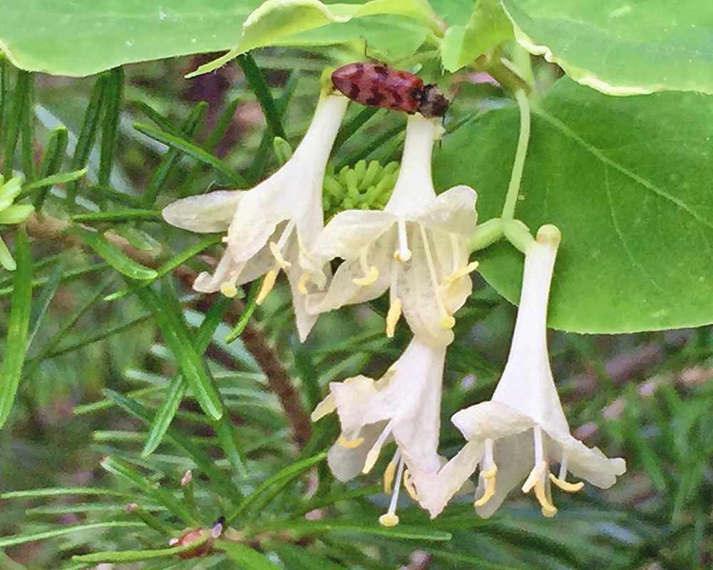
| length estimate for the flower tube seen at (522,415) (cm) | 2 |
| viewer distance to the small green leaf seen at (183,351) (cm) | 9 |
| the reddish brown beetle seen at (388,88) depth (from camera) (cm) | 8 |
| gripper opening for the flower tube seen at (522,415) (cm) | 1 |
| line length the small green leaf seen at (183,351) to the flower cluster seen at (427,308) (cm) | 2 |
